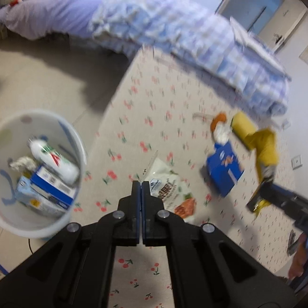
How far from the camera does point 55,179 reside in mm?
214

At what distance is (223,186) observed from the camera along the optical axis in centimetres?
20.8

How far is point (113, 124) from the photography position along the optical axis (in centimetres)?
19.9

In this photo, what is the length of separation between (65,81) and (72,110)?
201 millimetres

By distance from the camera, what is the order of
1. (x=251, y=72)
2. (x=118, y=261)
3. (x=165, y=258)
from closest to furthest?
1. (x=118, y=261)
2. (x=165, y=258)
3. (x=251, y=72)

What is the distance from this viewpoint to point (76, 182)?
0.784 ft

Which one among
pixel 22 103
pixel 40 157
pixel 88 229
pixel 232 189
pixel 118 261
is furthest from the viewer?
pixel 22 103

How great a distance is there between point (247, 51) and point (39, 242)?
33.42 inches

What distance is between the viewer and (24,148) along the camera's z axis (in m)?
0.189

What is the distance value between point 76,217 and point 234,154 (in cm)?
27.3

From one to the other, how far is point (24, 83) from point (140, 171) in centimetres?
77.2

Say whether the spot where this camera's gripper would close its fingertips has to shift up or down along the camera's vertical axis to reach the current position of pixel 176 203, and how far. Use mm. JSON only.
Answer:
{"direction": "down", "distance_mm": 26}

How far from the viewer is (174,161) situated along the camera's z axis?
0.214 m

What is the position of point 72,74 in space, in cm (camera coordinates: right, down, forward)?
(-40.2, -39.9, 56.8)

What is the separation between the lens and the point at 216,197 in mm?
220

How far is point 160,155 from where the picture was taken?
208 millimetres

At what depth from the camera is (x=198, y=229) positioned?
72 mm

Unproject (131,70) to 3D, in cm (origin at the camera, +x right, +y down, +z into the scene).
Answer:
(-4.4, -17.0, 26.0)

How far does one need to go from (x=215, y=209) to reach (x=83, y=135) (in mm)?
481

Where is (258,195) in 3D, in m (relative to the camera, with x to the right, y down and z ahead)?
(0.129, 0.052, 0.140)

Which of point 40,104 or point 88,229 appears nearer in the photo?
point 88,229

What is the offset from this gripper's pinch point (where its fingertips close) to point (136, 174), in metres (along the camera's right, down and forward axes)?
(-0.010, -0.004, 0.053)

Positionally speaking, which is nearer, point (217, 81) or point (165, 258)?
point (165, 258)

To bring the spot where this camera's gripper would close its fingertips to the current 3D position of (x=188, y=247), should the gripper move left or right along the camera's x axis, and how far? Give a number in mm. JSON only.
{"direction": "right", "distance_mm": 28}

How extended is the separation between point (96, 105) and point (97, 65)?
30.0 cm

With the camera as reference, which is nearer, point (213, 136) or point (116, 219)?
point (116, 219)

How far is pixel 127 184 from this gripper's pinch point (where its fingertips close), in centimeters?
4.9
